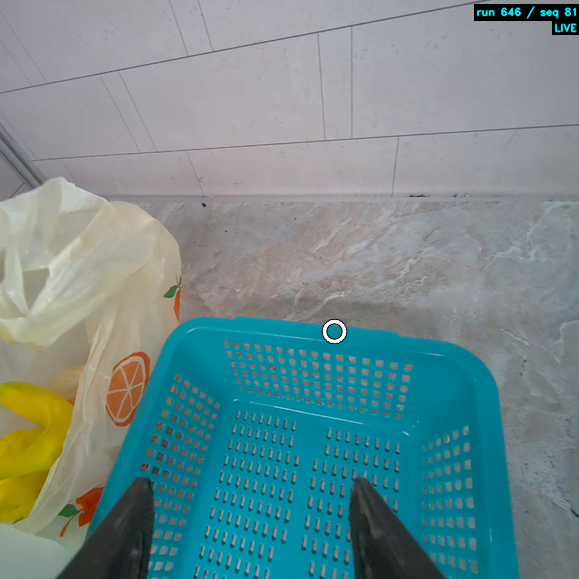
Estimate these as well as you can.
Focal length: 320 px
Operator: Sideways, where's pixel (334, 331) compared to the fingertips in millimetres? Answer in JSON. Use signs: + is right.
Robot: {"right_mm": 68}
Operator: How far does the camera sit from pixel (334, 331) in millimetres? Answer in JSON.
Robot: {"estimate_mm": 272}
